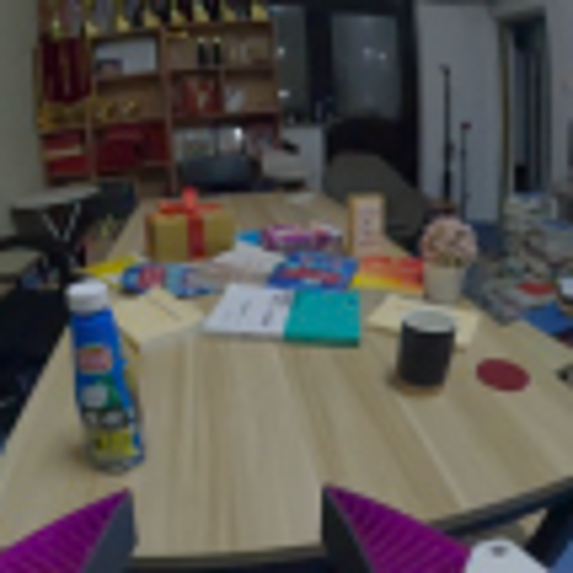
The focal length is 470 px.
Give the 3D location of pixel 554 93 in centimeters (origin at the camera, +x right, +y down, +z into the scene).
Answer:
(208.6, -148.3, 290.5)

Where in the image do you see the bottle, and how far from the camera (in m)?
(104,382), 0.442 m

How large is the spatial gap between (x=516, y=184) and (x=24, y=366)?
4271 mm

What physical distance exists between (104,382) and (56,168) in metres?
3.41

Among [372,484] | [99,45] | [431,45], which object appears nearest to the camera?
[372,484]

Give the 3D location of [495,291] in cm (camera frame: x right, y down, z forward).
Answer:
(121.8, 1.7, 253.0)

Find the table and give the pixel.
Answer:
(249, 441)

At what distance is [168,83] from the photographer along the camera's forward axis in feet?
10.33

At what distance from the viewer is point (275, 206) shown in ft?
6.20

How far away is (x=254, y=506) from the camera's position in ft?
1.46

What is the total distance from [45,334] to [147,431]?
1.11m

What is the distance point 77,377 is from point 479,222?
14.554 feet

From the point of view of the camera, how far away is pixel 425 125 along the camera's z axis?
12.679 feet

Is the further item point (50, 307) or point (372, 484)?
point (50, 307)

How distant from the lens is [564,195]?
2567 millimetres

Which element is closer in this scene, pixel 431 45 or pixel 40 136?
pixel 40 136

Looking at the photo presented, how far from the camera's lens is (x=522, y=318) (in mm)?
2207

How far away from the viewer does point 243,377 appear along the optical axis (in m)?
0.67

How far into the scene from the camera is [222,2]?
3027 mm
